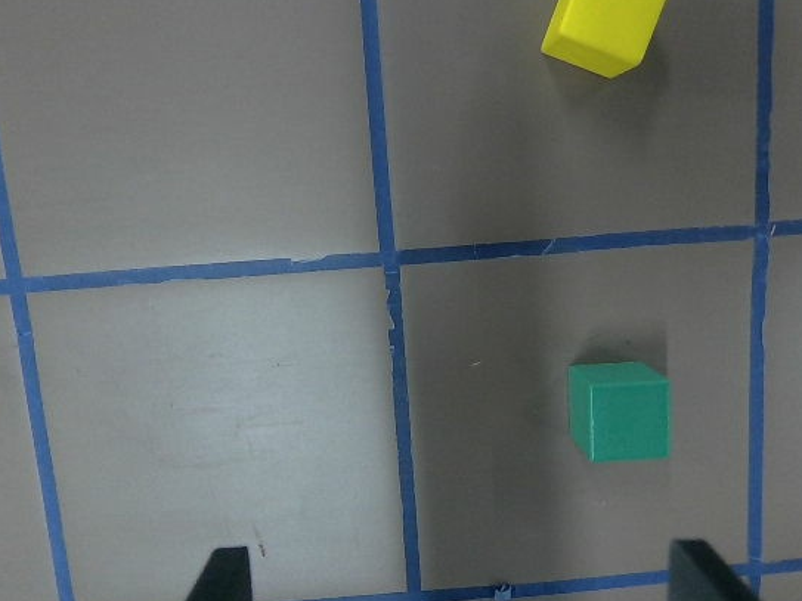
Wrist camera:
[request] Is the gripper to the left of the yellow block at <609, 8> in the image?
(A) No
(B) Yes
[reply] B
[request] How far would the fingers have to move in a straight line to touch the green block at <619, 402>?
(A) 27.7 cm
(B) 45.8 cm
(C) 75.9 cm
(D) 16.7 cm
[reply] A
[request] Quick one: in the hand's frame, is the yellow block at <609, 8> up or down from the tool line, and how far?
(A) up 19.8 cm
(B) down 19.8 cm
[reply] A
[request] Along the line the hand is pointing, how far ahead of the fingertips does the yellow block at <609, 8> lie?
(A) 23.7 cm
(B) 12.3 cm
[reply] A
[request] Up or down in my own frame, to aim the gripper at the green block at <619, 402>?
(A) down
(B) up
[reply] A
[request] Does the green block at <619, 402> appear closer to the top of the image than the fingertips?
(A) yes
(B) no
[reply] A
